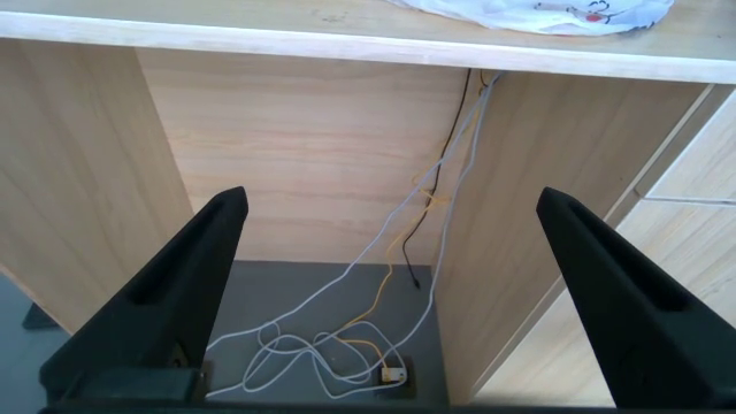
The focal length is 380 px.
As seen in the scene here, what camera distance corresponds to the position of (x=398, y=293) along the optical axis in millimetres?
1273

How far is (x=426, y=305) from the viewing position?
49.45 inches

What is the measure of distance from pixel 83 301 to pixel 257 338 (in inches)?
21.11

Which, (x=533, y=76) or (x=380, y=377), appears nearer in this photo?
(x=533, y=76)

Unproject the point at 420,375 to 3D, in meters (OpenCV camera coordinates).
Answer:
(0.145, 0.460, 1.132)

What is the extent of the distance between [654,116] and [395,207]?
2.544 feet

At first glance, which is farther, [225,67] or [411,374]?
[411,374]

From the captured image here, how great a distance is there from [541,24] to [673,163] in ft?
0.700

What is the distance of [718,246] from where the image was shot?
468 mm

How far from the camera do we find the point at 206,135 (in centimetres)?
95.8

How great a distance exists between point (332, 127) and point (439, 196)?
14.38 inches

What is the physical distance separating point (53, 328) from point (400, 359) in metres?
0.994

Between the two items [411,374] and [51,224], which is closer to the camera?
[51,224]

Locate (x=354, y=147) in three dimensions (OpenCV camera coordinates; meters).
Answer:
(-0.039, -0.175, 0.996)

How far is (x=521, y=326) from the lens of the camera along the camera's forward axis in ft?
2.273

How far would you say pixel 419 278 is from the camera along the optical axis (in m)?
1.308

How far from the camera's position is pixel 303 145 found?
98.7 cm

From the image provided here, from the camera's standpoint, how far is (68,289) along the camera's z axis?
2.168 ft

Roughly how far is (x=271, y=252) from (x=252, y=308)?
0.191 meters

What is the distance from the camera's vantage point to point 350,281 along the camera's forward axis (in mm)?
1295

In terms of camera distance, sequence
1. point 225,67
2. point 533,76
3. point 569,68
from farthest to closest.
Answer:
point 225,67 → point 533,76 → point 569,68

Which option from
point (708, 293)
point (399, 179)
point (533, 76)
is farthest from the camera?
point (399, 179)

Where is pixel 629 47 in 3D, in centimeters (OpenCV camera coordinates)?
(19.6, -12.8, 29.6)
